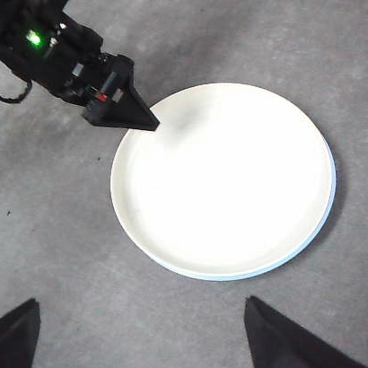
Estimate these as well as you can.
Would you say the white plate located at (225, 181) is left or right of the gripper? right
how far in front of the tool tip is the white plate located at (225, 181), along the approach 28.2 cm
